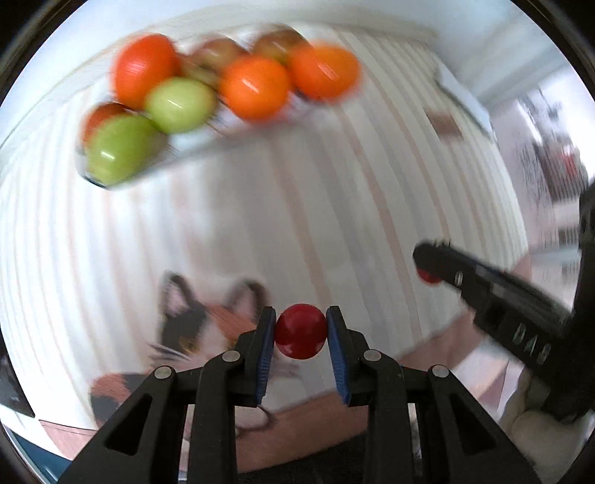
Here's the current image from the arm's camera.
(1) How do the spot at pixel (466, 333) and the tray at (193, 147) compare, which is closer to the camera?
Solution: The tray at (193, 147) is closer.
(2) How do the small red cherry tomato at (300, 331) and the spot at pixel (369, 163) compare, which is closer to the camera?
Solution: The small red cherry tomato at (300, 331) is closer.
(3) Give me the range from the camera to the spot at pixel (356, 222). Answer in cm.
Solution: I'd estimate 22.0 cm.
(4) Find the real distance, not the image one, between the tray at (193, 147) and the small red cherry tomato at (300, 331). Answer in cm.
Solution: Looks like 19.4 cm.
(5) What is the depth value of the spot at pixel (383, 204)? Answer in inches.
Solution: It's roughly 9.0 in from the lens.
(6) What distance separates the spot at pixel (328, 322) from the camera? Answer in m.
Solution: Estimated at 0.114 m.
